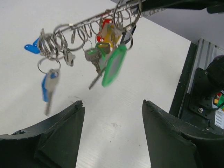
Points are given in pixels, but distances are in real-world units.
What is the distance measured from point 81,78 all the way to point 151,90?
0.206 meters

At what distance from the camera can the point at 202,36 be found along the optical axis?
2.152 ft

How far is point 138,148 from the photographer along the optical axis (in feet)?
1.135

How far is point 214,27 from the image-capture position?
24.09 inches

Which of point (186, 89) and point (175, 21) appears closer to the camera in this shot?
point (186, 89)

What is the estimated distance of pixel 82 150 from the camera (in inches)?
12.59

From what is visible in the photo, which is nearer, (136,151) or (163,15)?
(136,151)

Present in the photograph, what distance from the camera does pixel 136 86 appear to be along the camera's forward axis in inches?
17.43

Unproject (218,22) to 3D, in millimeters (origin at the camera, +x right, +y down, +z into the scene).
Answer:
(426, -248, 592)

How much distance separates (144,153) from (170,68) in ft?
0.991

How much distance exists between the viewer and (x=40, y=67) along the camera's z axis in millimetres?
412

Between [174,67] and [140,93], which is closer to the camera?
[140,93]

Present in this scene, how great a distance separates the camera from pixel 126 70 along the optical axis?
0.468 m

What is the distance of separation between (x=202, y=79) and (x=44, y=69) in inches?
18.73

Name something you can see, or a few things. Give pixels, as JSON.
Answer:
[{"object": "silver key", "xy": [93, 57]}, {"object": "keyring", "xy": [81, 23]}, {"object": "blue-headed key", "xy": [47, 88]}, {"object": "green tag", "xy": [114, 64]}]

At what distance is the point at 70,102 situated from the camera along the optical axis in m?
0.374

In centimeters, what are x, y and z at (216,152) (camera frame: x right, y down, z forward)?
(3.2, 2.1, 4.5)

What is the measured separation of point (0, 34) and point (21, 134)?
50.1 centimetres
